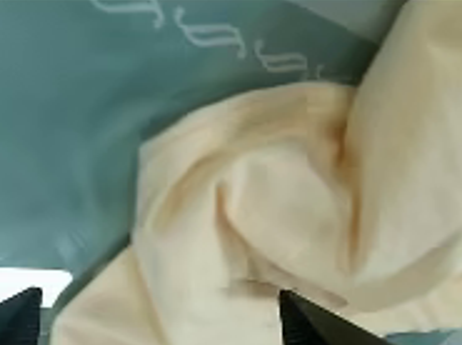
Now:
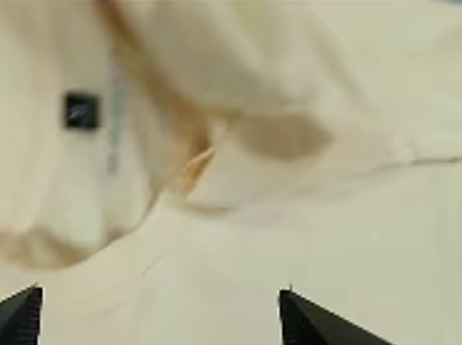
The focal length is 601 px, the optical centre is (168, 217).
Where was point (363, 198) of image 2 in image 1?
out of view
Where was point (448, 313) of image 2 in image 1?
out of view
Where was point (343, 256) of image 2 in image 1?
out of view
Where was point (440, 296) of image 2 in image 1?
out of view
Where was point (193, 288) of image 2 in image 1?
out of view
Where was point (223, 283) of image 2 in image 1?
out of view
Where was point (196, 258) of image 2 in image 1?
out of view
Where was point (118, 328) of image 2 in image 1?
out of view
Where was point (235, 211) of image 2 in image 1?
out of view
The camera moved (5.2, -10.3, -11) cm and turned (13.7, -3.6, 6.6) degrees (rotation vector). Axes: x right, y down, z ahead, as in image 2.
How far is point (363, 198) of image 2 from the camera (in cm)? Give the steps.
Match in image 1: out of view, so can't triangulate
Depth ≈ 38.2 cm
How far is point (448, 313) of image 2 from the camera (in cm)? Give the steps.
Match in image 1: out of view, so can't triangulate
Depth ≈ 46.8 cm
